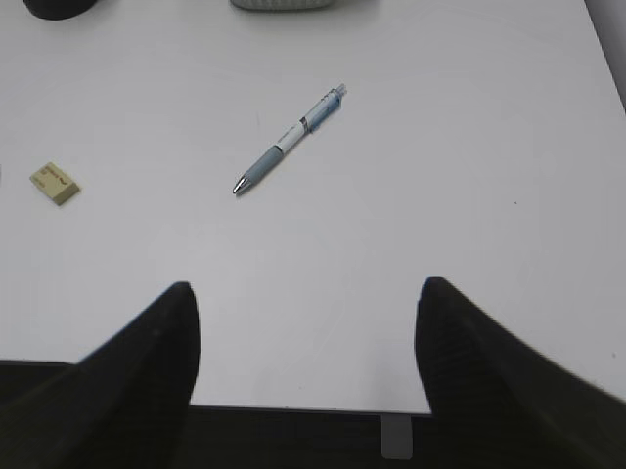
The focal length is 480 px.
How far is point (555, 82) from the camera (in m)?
0.434
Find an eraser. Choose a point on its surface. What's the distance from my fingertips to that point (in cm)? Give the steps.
Where the fingertips would meet: pixel (310, 317), depth ≈ 12.1 cm
Eraser: pixel (55, 182), depth ≈ 37.7 cm
Forward = object depth − fingertip depth = 37.7 − 12.1 = 25.6 cm
Right of the fingertips ≈ -20.1 cm
Down from the fingertips ≈ -5.2 cm
Distance = √(forward² + right² + down²) = √(25.6² + (-20.1)² + (-5.2)²) = 33.0 cm
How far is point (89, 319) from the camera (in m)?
0.334
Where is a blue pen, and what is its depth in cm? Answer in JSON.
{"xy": [290, 138], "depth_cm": 39.8}
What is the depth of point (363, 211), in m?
0.372
